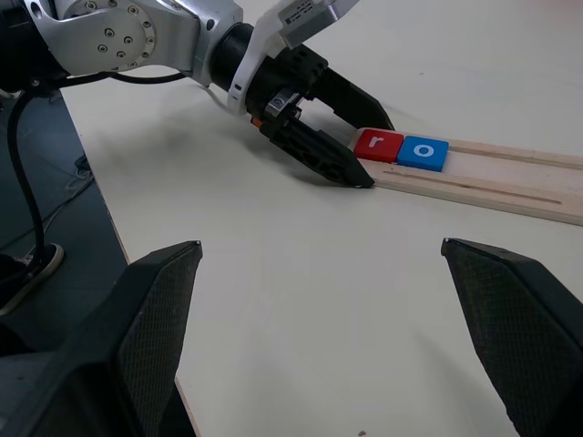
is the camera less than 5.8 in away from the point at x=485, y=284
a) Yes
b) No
a
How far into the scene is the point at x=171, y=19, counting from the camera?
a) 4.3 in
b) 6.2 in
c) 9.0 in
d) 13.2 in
c
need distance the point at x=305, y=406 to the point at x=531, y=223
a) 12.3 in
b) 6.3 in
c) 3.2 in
b
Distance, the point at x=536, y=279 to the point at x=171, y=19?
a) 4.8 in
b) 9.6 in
b
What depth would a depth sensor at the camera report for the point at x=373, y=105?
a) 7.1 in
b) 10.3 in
b
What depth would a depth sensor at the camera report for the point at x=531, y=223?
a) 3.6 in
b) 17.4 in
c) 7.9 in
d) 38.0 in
c
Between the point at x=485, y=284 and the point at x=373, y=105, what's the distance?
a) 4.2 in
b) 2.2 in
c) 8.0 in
c
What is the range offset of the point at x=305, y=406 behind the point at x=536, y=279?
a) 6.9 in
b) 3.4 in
b
